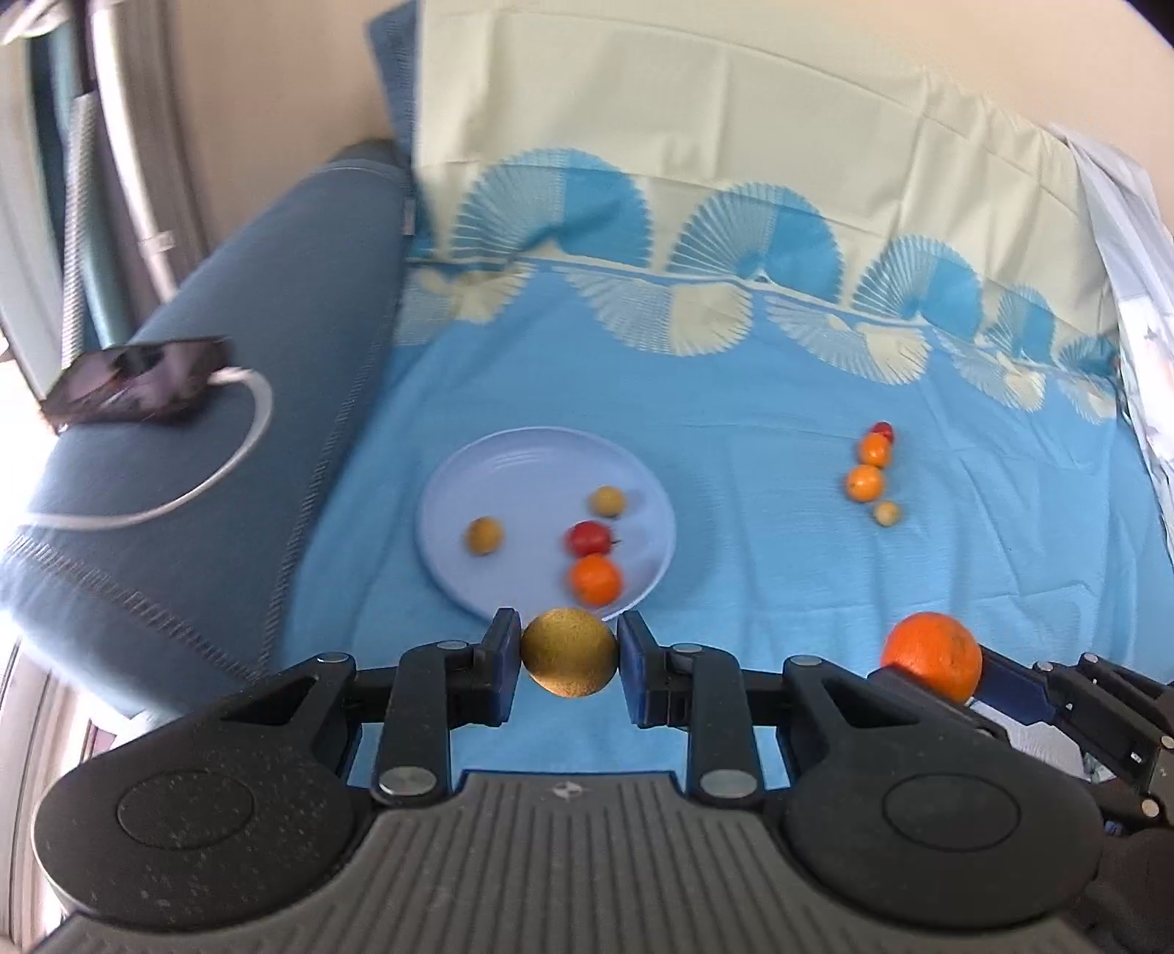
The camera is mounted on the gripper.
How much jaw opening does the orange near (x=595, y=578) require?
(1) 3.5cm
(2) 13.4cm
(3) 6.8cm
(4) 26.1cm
1
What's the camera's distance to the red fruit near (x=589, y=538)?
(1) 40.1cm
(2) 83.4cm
1
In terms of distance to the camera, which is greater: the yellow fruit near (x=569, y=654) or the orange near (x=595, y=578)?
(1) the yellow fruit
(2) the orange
2
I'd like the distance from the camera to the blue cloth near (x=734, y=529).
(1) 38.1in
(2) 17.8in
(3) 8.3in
2
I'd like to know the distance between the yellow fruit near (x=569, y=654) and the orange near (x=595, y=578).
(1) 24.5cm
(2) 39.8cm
1
